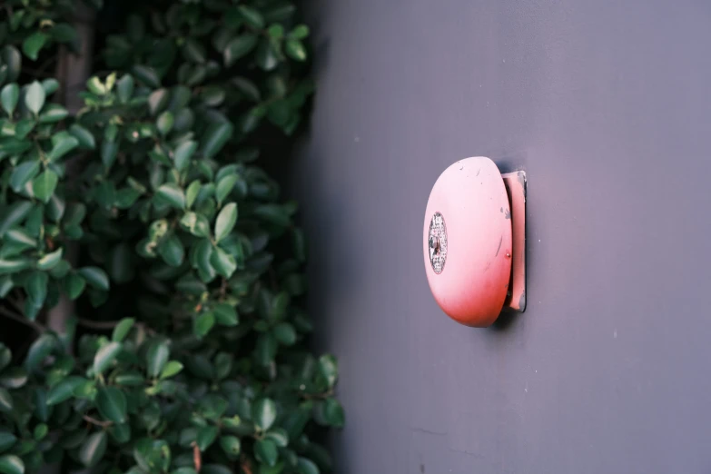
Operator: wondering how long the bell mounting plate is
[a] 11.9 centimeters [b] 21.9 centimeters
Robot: a
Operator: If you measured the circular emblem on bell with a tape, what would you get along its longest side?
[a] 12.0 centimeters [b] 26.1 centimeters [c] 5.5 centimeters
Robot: c
